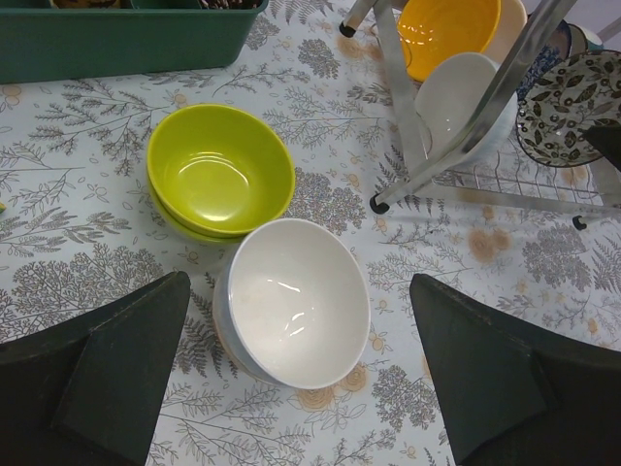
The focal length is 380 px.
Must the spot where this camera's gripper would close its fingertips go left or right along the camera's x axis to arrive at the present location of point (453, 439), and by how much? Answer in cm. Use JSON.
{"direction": "right", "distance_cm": 4.5}

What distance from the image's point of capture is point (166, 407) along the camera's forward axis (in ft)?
0.95

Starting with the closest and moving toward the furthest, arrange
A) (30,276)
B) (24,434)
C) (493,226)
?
1. (24,434)
2. (30,276)
3. (493,226)

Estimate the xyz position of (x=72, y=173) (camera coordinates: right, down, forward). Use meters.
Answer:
(-0.193, -0.053, 0.316)

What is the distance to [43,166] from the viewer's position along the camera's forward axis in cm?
30.8

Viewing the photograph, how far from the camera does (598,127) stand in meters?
0.35

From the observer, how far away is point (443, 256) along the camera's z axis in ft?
1.49

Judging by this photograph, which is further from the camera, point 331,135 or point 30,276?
point 331,135

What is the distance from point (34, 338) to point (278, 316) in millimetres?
228

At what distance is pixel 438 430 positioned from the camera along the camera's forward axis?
14.81 inches

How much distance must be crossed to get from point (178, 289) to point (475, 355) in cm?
10.0

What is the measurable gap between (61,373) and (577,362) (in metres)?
0.09

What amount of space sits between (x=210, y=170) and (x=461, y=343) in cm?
26.8

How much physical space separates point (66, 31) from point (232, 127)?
0.461 feet

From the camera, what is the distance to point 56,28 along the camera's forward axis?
0.28 metres

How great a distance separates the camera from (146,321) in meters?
0.11

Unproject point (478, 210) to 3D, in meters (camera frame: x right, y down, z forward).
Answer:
(0.236, -0.035, 0.507)

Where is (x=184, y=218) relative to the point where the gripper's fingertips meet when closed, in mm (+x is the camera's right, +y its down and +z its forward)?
(-79, -30, 109)

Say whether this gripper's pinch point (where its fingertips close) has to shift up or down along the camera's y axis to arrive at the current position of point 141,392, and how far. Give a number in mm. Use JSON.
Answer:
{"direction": "down", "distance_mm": 27}

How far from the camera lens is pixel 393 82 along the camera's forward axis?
0.44 m

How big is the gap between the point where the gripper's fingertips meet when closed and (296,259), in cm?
16.1

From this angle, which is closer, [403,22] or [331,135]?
[331,135]

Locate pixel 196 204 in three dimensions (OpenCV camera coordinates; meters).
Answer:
(-0.088, -0.027, 0.316)

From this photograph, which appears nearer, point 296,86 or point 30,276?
point 30,276

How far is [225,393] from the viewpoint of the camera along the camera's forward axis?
1.014 ft

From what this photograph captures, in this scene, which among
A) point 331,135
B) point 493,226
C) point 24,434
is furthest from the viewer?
point 493,226

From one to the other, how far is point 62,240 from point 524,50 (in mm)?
375
